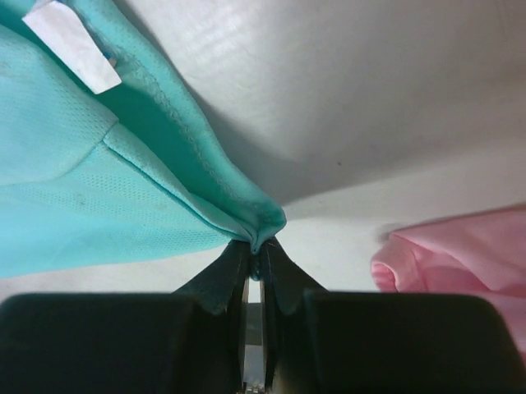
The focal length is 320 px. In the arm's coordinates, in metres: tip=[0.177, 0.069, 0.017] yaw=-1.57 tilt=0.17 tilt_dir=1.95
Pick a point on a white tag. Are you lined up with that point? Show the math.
White tag: at (71, 45)
Where the gripper would land: (260, 206)
Error right in the image ≈ -0.057 m
Error up in the image ≈ 0.080 m
Image right, in the arm's axes = (cos(yaw), sin(yaw)) = (cos(-1.57), sin(-1.57)) = (0.001, -1.000)
Image up, in the arm's axes = (-sin(yaw), cos(yaw)) = (1.000, 0.001)
Move = error right × image right + error up × image up = -0.057 × (0.001, -1.000) + 0.080 × (1.000, 0.001) = (0.080, 0.057) m
New position = tip + move = (0.177, 0.069) + (0.080, 0.057) = (0.257, 0.126) m
Length of the move = √(0.080² + 0.057²) = 0.098 m
Lined up (within 0.02 m)? 0.098 ≥ 0.02, so no
